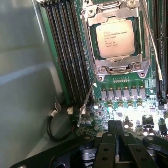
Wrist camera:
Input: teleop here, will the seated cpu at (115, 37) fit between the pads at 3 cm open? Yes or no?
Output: no
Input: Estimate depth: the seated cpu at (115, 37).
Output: 15.9 cm
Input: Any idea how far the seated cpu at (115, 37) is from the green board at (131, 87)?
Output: 6.7 cm
